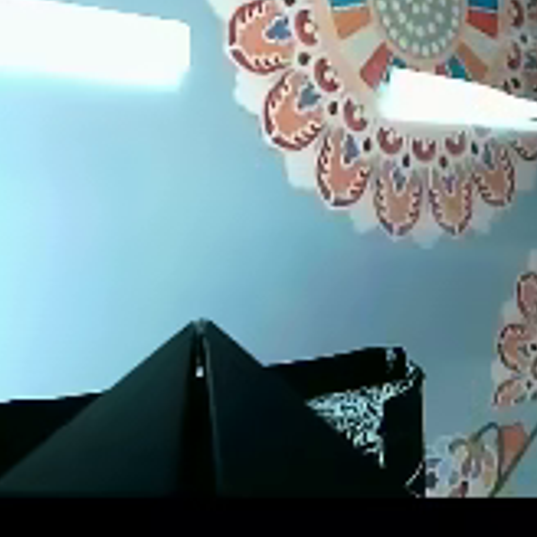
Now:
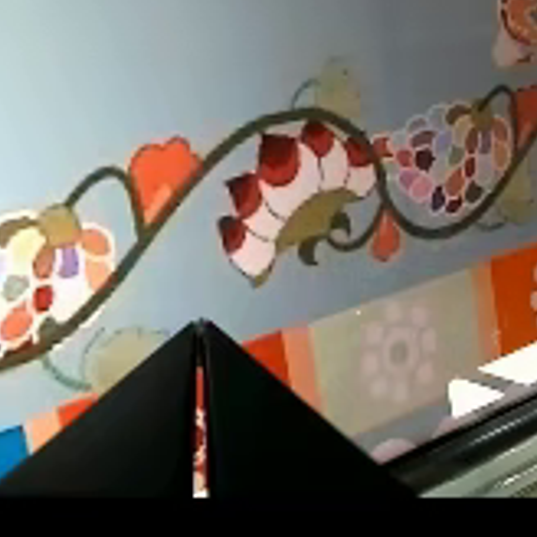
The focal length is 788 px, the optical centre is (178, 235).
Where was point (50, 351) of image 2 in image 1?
out of view
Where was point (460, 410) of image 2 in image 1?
out of view
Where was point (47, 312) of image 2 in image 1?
out of view
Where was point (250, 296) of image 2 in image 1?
out of view
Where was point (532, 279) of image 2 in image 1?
out of view
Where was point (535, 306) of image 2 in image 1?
out of view
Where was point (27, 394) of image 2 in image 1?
out of view
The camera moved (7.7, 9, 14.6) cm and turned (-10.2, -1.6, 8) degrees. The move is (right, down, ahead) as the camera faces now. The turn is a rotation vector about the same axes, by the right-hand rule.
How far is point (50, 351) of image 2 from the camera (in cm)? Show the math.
Match in image 1: out of view, so can't triangulate
Depth: about 34.7 cm
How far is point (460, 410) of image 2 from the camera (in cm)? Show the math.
Match in image 1: out of view, so can't triangulate
Depth: about 47.9 cm
